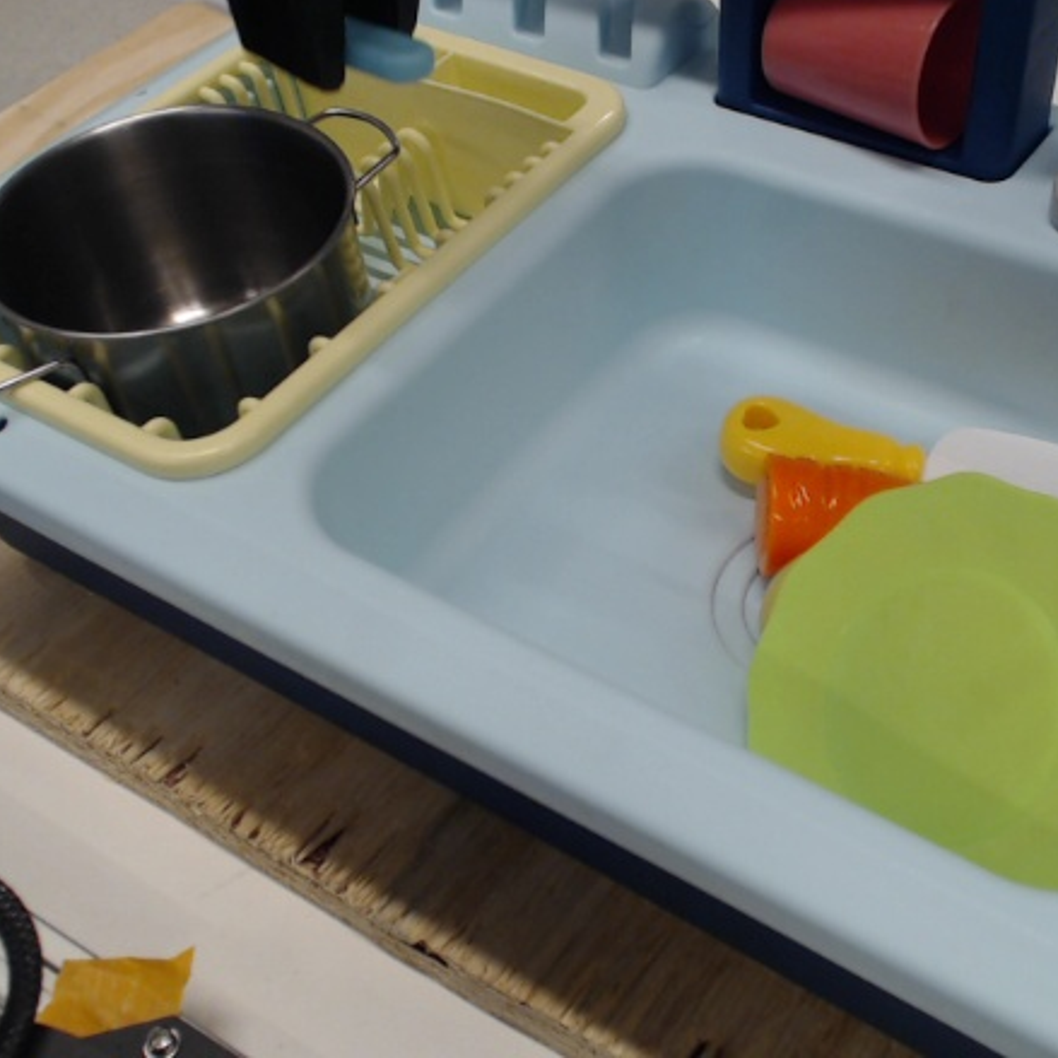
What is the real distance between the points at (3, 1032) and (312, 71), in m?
0.211
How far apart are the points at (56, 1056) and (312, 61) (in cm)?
21.4
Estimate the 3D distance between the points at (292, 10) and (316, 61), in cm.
1.5
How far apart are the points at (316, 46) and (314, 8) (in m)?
0.010
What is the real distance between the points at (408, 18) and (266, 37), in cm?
3.6
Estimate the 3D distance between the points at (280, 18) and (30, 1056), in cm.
22.5
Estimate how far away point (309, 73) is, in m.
0.340
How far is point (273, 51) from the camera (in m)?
0.347
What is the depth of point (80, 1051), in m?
0.252
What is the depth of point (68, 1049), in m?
0.252
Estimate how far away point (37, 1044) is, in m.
0.253
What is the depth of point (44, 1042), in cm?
25.3
